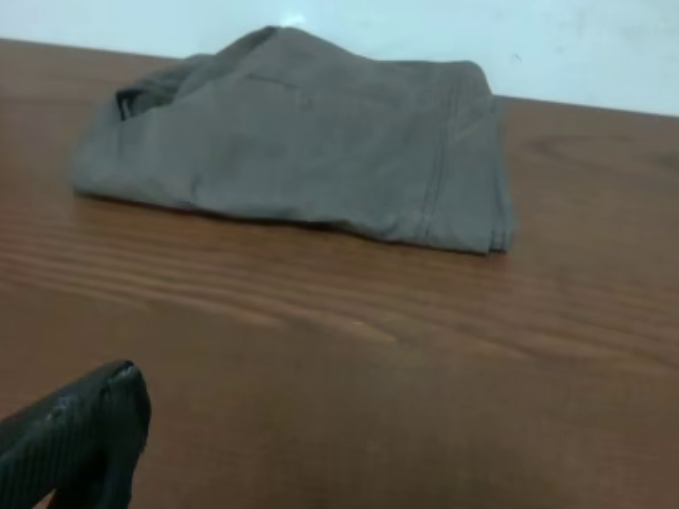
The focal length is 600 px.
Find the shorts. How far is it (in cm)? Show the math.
Location: (304, 140)
Endpoints: (109, 99), (503, 159)
Apparent size = √((503 - 109)² + (159 - 99)²) = 399 px
Actual size ≈ 29.6 cm
Depth = focal length · actual size / apparent size = 600 · 29.6 / 399 = 44.5 cm
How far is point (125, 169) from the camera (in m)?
0.387
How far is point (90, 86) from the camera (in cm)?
54.9
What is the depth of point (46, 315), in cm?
31.2
